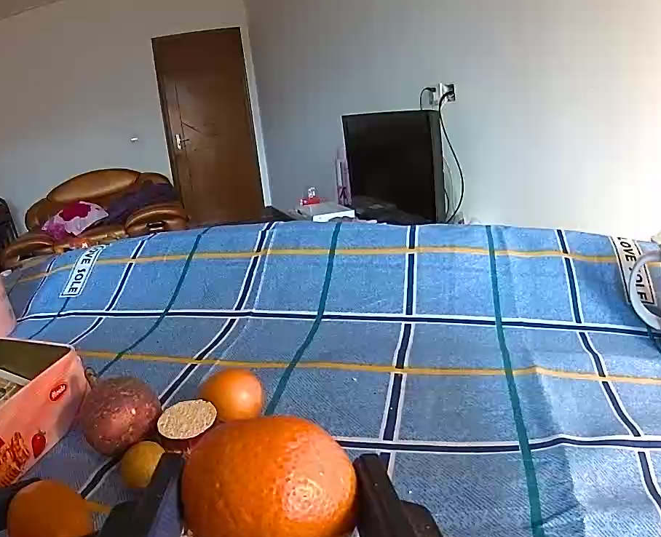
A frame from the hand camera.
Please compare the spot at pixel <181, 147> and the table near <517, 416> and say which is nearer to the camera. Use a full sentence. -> Depth-wise, of the spot at pixel <181, 147> and the table near <517, 416>, the nearer is the table near <517, 416>.
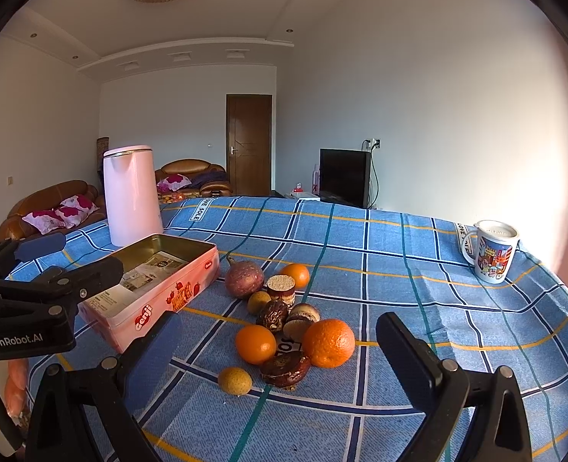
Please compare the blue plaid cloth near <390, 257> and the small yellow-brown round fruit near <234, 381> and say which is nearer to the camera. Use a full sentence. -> Depth-wise, of the blue plaid cloth near <390, 257> and the small yellow-brown round fruit near <234, 381>, the nearer is the small yellow-brown round fruit.
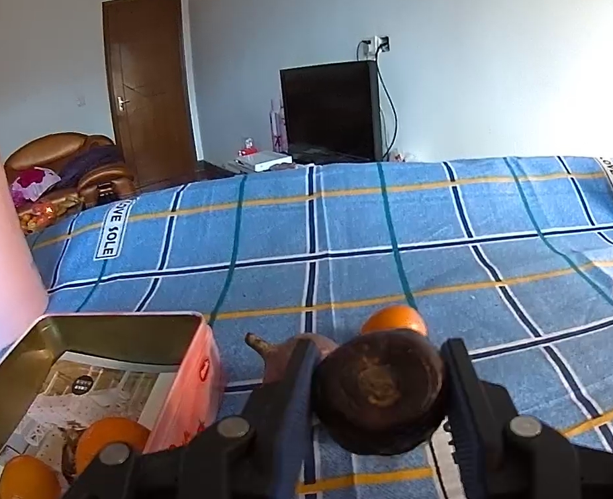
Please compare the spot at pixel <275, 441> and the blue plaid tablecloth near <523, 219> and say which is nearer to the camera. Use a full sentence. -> Depth-wise, of the spot at pixel <275, 441> and the blue plaid tablecloth near <523, 219>, the nearer is the spot at pixel <275, 441>.
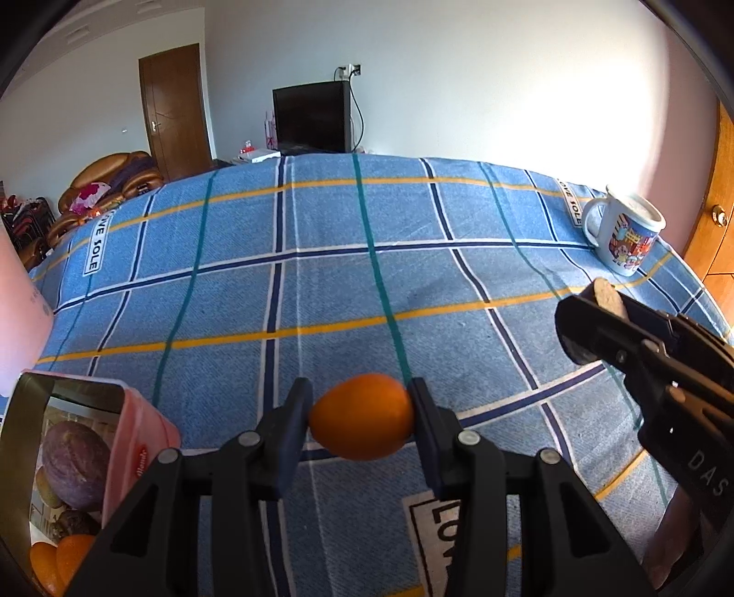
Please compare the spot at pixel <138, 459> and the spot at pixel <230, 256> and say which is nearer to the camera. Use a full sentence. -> Depth-wise, of the spot at pixel <138, 459> and the spot at pixel <230, 256>, the nearer is the spot at pixel <138, 459>.
